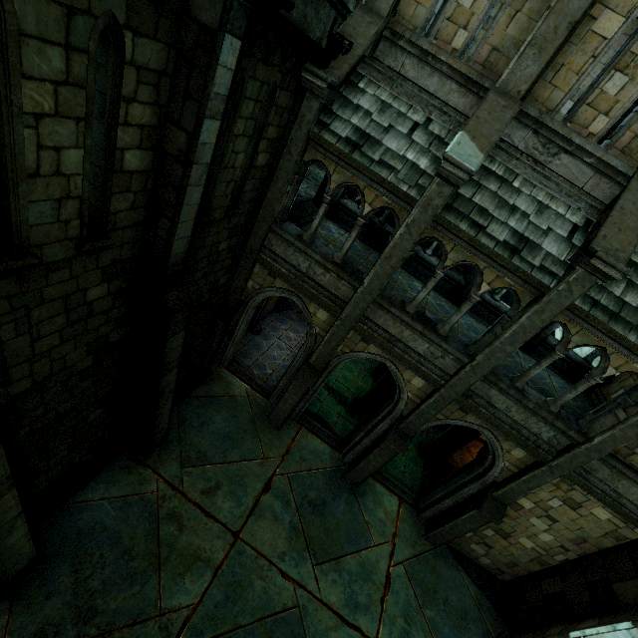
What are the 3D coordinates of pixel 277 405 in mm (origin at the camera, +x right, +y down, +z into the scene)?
(-1339, 2792, 10328)

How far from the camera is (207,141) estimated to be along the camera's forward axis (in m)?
4.40

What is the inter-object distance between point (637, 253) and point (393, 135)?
5571 millimetres

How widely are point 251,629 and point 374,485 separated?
5386 millimetres

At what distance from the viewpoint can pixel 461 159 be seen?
607cm

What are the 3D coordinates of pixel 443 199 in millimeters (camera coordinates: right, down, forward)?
(2489, -2389, 6398)

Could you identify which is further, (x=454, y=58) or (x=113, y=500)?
(x=113, y=500)

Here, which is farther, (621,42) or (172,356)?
(621,42)

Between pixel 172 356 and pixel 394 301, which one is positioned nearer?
pixel 172 356

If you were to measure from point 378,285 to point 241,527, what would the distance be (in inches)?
281

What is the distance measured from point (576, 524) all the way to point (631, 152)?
30.0ft

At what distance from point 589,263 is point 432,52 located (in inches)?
205

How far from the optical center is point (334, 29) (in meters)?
5.82

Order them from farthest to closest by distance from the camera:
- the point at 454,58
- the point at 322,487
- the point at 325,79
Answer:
the point at 322,487, the point at 454,58, the point at 325,79

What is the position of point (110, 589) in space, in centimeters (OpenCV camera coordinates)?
(-422, 547, 644)

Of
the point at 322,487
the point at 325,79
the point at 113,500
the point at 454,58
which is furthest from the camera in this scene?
the point at 322,487

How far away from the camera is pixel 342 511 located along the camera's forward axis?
985 cm

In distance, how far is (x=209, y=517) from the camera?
8125 millimetres

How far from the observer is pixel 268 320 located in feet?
49.6

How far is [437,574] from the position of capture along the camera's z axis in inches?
386

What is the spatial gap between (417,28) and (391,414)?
30.7 feet

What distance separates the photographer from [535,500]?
8.73m

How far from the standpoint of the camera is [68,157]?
3.42 meters
